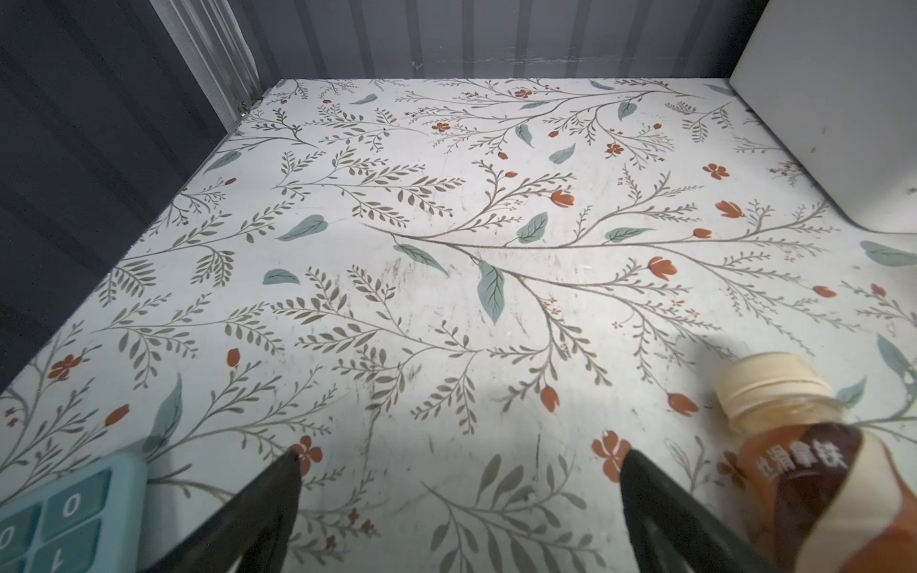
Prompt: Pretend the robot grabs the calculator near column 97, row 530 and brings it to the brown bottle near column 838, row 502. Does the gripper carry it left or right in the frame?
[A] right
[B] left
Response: [A] right

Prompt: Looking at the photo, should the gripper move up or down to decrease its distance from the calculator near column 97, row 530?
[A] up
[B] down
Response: [B] down

